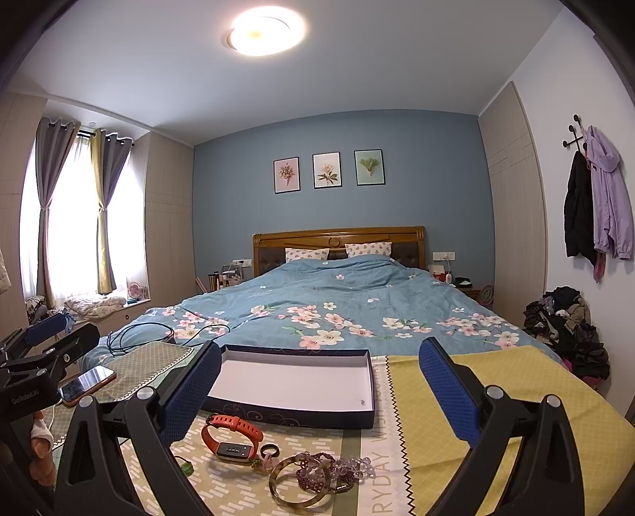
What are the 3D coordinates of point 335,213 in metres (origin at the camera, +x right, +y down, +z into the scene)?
(0.174, -0.643, 2.493)

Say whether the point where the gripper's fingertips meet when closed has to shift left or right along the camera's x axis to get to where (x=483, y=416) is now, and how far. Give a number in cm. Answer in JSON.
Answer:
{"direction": "right", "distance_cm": 5.1}

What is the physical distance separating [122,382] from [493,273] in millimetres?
3005

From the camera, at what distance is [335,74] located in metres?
1.607

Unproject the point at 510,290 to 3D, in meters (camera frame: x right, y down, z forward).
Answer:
(1.891, 0.152, 1.864)

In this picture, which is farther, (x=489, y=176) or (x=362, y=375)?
(x=489, y=176)

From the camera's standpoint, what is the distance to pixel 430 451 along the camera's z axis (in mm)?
203

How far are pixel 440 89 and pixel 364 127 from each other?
0.968 m

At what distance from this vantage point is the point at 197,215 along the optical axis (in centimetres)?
284.5

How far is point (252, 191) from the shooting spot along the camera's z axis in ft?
8.690

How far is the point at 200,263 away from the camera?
2915mm

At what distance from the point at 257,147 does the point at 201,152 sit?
34.40 inches

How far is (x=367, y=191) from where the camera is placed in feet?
7.867

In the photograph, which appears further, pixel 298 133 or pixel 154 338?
pixel 298 133

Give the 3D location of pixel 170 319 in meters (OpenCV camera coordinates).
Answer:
(-0.713, 0.216, 1.007)

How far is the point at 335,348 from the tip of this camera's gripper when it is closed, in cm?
57.7

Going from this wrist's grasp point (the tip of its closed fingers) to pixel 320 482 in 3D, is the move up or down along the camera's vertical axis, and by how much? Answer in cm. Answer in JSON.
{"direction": "down", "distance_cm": 17.2}

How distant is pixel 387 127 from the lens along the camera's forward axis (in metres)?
2.252

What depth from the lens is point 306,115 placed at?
2387 millimetres

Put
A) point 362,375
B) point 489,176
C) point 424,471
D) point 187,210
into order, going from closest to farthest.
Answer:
point 424,471 < point 362,375 < point 489,176 < point 187,210

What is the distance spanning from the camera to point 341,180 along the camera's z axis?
95.89 inches

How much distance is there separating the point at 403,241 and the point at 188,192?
2.677 meters

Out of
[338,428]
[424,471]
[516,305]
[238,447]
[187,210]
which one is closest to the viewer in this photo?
[424,471]

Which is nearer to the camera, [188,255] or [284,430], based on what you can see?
[284,430]

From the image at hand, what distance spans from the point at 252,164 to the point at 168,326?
89.82 inches

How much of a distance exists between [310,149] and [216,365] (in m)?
2.760

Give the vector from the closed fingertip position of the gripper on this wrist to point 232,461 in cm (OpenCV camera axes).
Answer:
(-10.0, 17.7, 7.7)
